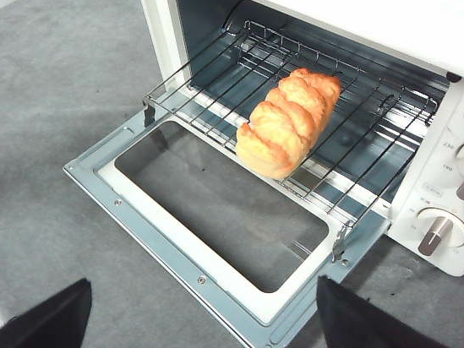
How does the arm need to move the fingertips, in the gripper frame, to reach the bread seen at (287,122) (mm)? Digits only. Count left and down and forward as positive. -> (-67, -18, 202)
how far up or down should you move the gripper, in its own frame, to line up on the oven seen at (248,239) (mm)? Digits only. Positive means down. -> 107
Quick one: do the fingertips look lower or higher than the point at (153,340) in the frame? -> Higher.
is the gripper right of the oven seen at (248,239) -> No.
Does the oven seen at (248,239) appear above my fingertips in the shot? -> Yes.
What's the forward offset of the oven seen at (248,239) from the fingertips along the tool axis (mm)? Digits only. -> 241
